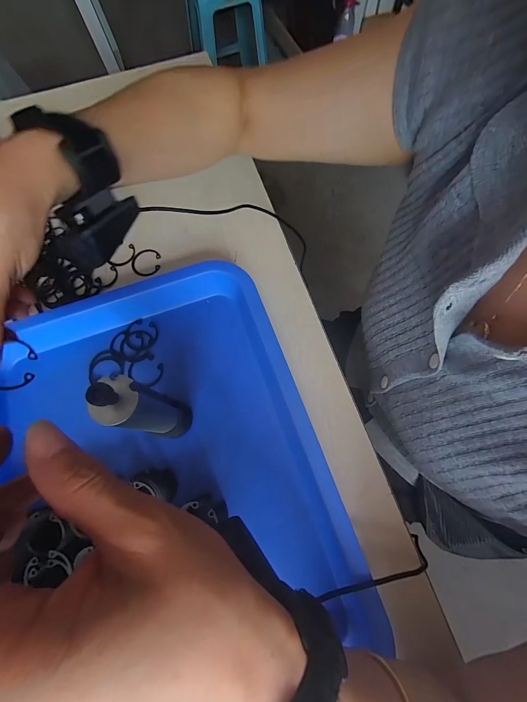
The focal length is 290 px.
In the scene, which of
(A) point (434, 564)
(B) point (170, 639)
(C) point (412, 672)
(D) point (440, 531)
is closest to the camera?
(B) point (170, 639)

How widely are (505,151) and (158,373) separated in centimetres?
31.3

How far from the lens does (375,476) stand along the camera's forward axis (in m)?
0.27

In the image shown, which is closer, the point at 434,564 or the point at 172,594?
the point at 172,594

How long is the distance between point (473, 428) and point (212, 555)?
7.26 inches

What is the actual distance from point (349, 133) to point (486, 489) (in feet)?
0.97

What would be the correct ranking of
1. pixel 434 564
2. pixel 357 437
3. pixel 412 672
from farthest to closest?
pixel 434 564 → pixel 357 437 → pixel 412 672

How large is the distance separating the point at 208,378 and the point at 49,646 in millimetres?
246

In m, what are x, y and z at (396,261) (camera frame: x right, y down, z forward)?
(0.114, -0.076, 0.250)

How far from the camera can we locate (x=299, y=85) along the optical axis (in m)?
0.24

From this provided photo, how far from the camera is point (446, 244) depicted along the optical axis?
20.4 cm

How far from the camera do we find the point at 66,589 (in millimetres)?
86

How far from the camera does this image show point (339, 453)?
28.5 centimetres

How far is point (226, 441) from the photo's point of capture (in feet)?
0.97

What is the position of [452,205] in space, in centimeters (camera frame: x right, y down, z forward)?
(12.4, -9.6, 19.1)

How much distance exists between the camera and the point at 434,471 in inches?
9.24

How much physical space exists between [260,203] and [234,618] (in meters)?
0.41

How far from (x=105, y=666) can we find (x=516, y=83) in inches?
11.38

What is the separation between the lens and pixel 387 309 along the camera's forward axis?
26.0 centimetres

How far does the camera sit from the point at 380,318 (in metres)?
0.27

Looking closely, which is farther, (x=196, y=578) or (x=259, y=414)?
(x=259, y=414)

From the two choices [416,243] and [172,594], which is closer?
[172,594]

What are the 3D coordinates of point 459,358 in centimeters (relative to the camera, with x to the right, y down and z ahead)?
(13.3, 0.5, 19.9)
